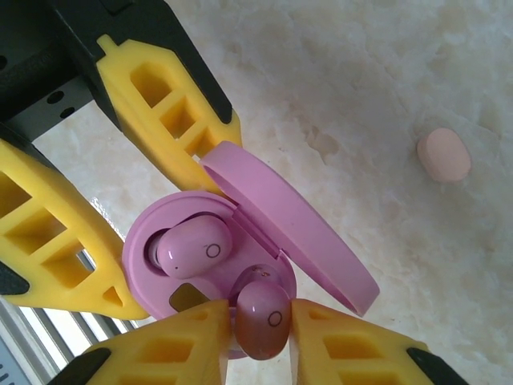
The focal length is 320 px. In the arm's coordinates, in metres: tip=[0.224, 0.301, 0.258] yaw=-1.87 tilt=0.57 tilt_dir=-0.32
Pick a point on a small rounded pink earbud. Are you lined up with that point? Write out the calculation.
Small rounded pink earbud: pixel (191, 248)
Where the gripper would land: (258, 315)
Offset right in the image ≈ -0.019 m
Offset up in the image ≈ 0.019 m
Image right, in the arm's axes = (cos(yaw), sin(yaw)) = (cos(-1.87), sin(-1.87)) = (-0.295, -0.956)
Image up, in the arm's axes = (-sin(yaw), cos(yaw)) = (0.956, -0.295)
Move = offset right × image right + offset up × image up = -0.019 × (-0.295, -0.956) + 0.019 × (0.956, -0.295) = (0.024, 0.013) m
Target = tip + move = (0.224, 0.301) + (0.024, 0.013) = (0.248, 0.314) m
Distance to move = √(0.024² + 0.013²) = 0.027 m
Lined up (within 0.02 m)? 0.027 ≥ 0.02, so no
